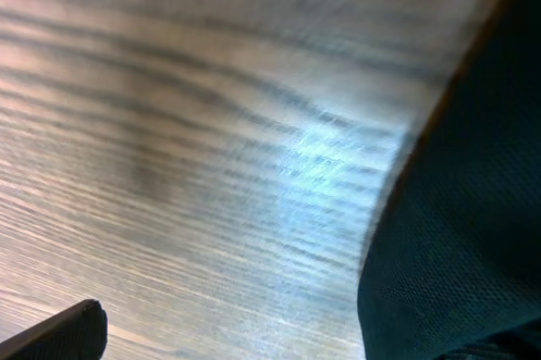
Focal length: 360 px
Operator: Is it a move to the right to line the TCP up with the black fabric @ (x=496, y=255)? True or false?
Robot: True.
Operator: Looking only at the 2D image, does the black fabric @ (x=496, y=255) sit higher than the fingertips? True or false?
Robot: True.
